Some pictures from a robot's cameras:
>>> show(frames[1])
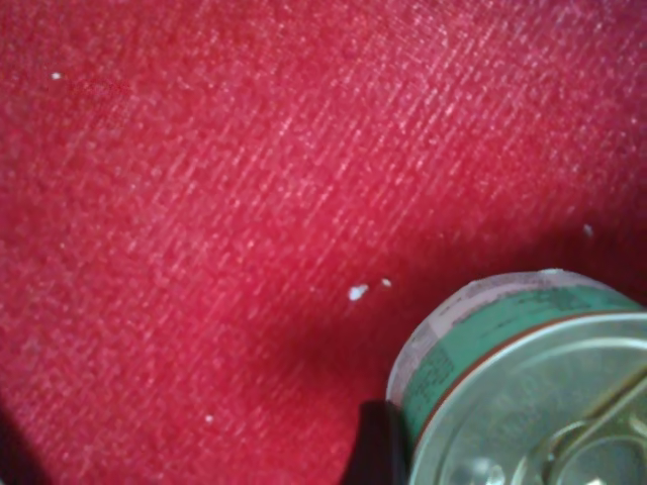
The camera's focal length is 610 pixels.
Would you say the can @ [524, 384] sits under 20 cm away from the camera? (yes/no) Yes.
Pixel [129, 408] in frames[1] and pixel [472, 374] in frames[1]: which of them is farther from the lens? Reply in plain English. Looks like pixel [129, 408] in frames[1].
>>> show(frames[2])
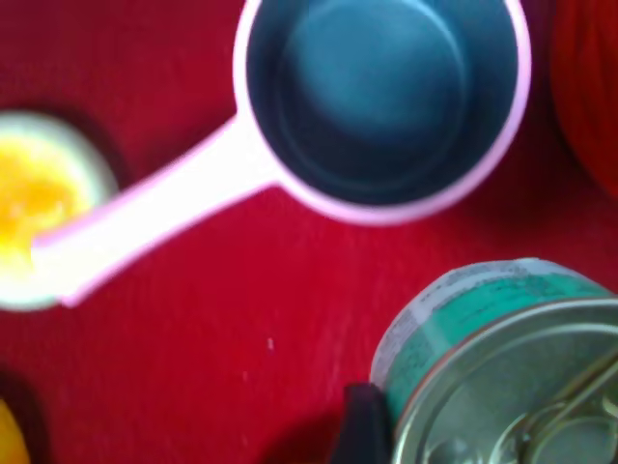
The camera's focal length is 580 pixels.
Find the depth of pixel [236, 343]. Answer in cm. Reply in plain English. Somewhere near 23.0 cm.
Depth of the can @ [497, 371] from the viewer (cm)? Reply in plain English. The depth is 9.1 cm.
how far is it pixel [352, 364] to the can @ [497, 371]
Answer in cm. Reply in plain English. About 14.1 cm apart.
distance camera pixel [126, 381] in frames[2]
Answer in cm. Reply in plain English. It's about 23.4 cm away.
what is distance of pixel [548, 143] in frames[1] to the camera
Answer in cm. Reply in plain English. It's 12.0 cm away.
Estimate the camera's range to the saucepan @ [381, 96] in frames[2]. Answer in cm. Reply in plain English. Approximately 21.5 cm.
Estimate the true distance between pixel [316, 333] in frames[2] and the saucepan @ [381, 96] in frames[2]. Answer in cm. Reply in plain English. 9.4 cm or so.
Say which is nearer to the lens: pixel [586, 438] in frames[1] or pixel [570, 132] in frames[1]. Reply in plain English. The closer one is pixel [586, 438] in frames[1].
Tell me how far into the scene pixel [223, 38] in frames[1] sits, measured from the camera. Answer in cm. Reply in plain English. The camera is 11.4 cm from pixel [223, 38] in frames[1].
